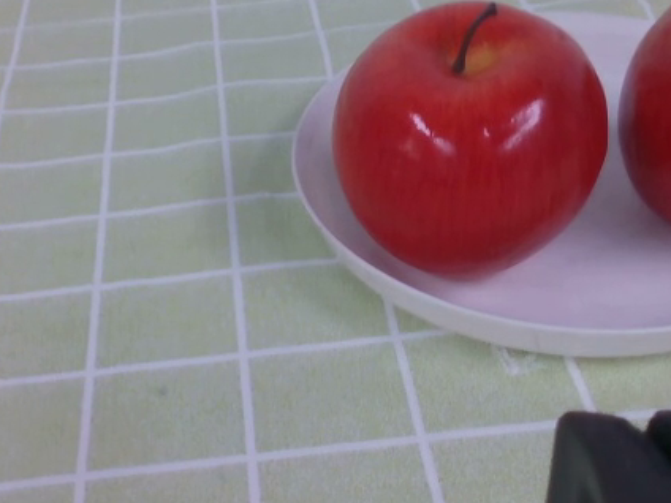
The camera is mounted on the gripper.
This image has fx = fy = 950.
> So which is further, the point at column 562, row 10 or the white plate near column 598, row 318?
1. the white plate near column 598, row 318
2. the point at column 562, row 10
2.
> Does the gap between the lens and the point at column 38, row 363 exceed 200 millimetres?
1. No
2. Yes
2.
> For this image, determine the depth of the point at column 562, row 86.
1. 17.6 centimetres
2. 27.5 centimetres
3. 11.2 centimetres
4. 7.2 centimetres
2.
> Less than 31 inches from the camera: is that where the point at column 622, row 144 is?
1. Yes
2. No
1.
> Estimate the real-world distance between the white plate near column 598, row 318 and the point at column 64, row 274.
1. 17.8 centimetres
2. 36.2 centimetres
1.
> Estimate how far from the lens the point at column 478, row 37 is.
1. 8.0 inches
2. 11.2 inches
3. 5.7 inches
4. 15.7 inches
2.
